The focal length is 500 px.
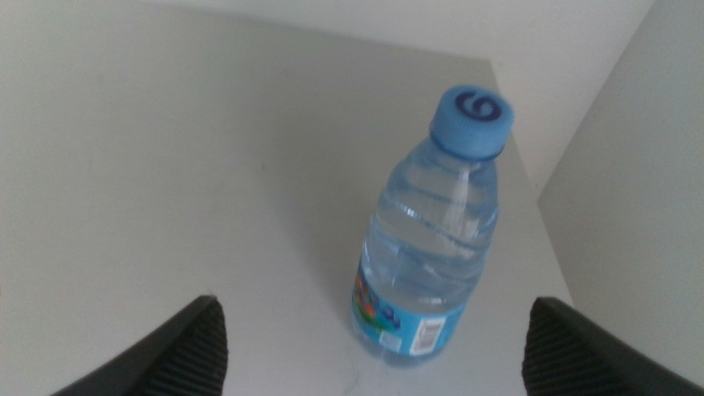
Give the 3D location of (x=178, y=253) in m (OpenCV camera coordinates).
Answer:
(-0.113, 0.037, 0.325)

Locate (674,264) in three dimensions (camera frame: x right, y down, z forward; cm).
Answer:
(28.7, 6.0, 44.4)

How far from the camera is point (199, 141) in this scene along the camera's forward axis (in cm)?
40.3

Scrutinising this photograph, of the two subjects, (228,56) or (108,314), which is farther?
(228,56)

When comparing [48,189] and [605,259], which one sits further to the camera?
[605,259]

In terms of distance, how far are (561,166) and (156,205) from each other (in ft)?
1.69

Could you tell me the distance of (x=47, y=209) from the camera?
0.33 metres

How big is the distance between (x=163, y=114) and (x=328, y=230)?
17.8cm

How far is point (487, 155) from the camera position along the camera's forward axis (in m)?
0.21

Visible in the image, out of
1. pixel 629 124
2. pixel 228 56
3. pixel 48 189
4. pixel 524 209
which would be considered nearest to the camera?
pixel 48 189

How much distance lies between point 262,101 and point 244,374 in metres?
0.26

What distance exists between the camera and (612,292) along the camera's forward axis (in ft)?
1.73

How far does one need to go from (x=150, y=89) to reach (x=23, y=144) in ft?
0.36

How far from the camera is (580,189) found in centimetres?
60.5

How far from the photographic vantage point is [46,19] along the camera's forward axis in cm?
48.5

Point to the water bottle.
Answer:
[429, 235]

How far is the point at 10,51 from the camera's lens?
44.3 centimetres

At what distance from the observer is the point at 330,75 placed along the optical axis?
50.1 cm

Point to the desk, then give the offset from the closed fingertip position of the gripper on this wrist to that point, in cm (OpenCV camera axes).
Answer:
[166, 165], offset (-14.7, -5.5, 26.0)
